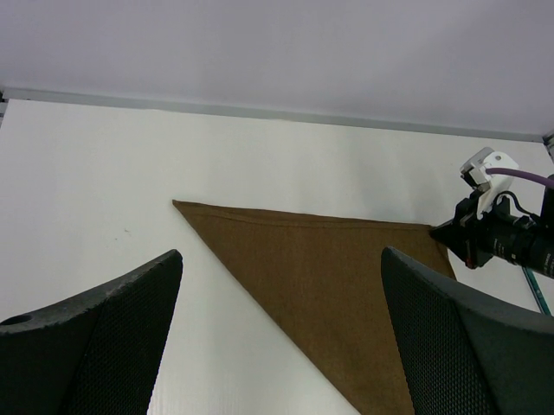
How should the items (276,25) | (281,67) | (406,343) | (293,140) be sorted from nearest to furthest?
(406,343) → (276,25) → (281,67) → (293,140)

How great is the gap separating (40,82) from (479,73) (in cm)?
77.4

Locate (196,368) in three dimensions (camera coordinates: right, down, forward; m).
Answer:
(-0.111, 0.207, 0.438)

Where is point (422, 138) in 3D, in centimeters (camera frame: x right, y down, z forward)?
(29.8, -14.9, 71.4)

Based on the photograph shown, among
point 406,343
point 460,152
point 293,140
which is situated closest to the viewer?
point 406,343

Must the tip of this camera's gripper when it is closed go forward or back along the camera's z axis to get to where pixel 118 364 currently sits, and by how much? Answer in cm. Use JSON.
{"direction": "back", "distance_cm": 5.7}

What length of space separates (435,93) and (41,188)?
0.707 metres

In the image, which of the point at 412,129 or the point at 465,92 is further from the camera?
the point at 412,129

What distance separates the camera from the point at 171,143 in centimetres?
57.2

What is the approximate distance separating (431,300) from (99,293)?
93 millimetres

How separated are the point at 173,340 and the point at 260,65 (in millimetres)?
443

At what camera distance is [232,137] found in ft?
1.989

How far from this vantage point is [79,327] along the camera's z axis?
0.245 ft

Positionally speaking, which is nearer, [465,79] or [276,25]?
[276,25]

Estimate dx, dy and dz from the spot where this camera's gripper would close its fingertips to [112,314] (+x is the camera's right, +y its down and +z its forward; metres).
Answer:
(-0.043, 0.009, -0.060)

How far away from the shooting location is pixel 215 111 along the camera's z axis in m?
0.630

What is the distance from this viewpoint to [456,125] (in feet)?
2.520

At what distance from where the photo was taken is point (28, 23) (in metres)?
0.465

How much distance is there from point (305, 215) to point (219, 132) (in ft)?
0.698

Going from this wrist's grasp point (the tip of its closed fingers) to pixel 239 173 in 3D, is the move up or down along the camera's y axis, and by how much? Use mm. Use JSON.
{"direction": "up", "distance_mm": 80}

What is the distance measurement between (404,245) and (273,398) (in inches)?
12.87

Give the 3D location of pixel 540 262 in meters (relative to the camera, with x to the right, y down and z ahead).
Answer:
(0.291, 0.060, 0.378)

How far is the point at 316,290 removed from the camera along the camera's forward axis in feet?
1.699

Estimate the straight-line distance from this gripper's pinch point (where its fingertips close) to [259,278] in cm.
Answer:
36.7

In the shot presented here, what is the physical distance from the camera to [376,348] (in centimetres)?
50.1

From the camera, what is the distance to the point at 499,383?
0.066 meters
